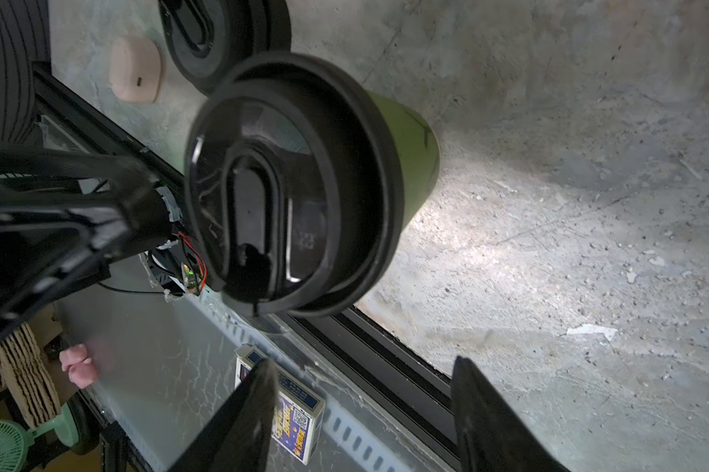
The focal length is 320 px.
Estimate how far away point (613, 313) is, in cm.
16.6
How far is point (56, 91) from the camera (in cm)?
41.9
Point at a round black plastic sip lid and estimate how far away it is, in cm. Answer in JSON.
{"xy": [294, 176], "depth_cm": 9.2}
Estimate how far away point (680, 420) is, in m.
0.161
